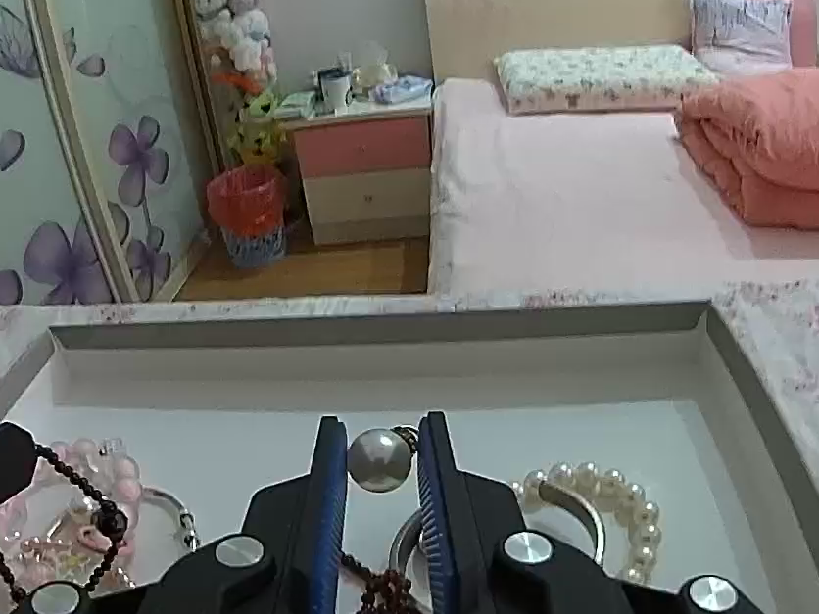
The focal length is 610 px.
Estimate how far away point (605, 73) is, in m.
1.595
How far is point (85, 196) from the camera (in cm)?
147.6
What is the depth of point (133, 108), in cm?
169.3
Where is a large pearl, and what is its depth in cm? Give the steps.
Pixel: (375, 457)
Opposite edges: (379, 429), (379, 493)
Size in the image = 493 - 429 = 64 px
Physical size: about 1.3 cm
Distance from the camera = focal length * physical size / size in the image = 610 * 1.3 / 64 = 12.4 cm
